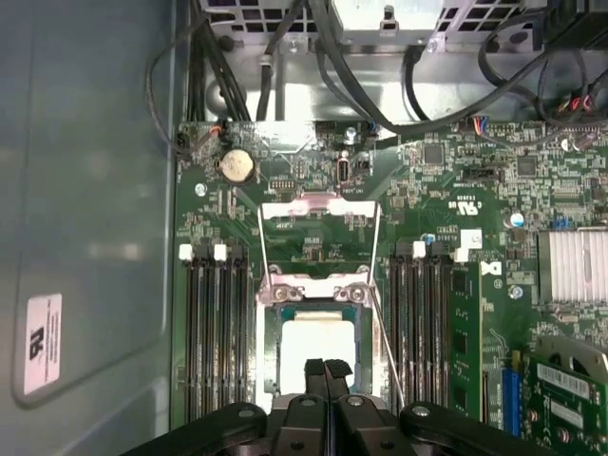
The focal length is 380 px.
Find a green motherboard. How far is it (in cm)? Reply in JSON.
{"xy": [446, 223], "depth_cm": 23.3}
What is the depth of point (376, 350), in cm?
22.7
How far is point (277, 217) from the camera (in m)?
0.232
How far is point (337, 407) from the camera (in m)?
0.112
